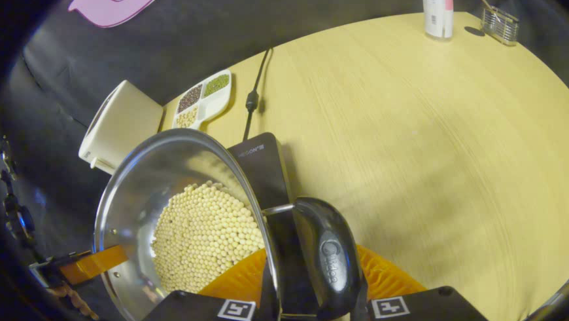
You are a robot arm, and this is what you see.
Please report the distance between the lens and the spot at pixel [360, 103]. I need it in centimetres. about 27.3cm
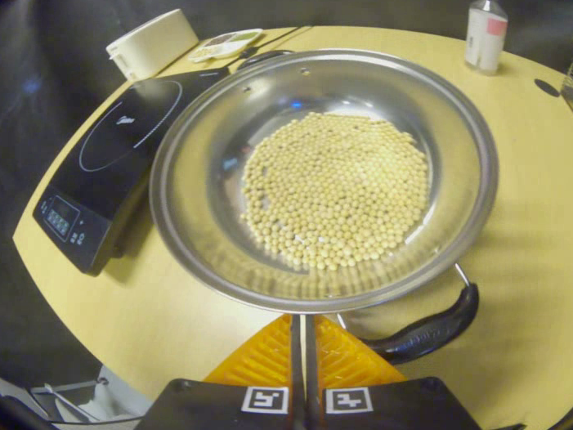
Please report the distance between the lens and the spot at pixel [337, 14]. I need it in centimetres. about 40.3cm
